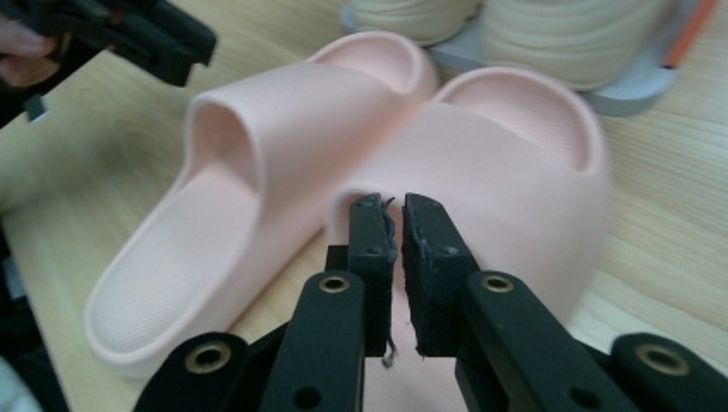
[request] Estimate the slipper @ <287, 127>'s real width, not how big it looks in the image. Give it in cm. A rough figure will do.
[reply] 9 cm.
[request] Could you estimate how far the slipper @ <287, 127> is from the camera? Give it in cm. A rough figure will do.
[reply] 17 cm.
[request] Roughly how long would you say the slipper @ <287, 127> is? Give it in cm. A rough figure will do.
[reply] 24 cm.
